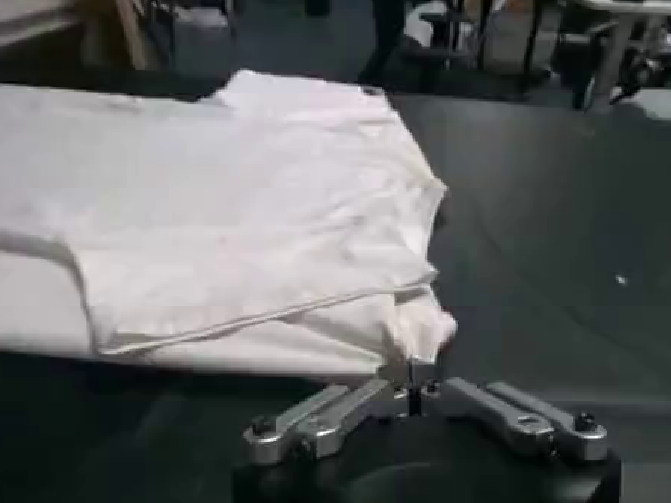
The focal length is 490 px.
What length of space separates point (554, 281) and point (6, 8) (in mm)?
1154

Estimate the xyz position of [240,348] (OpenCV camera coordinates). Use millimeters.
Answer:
(-44, 46, 232)

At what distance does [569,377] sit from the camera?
24.5cm

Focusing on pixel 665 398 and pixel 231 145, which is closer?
pixel 665 398

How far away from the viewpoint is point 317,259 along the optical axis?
11.36 inches

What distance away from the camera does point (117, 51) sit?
1.238 metres

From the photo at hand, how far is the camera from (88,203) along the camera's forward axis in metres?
0.347

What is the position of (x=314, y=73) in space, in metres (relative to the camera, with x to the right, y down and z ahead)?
(-0.142, -1.290, 3.530)

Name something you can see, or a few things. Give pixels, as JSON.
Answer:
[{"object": "hem", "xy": [412, 330]}]

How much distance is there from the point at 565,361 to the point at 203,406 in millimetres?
190

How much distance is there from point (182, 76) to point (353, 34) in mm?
4293

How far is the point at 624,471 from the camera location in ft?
0.665

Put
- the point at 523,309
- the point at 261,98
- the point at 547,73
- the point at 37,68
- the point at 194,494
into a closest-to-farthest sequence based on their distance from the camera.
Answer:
the point at 194,494
the point at 523,309
the point at 261,98
the point at 37,68
the point at 547,73

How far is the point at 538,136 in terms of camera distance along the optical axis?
1.668ft

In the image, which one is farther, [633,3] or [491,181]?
[633,3]

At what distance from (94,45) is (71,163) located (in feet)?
3.401

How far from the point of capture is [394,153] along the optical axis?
0.437 meters

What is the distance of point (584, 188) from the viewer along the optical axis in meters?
0.416
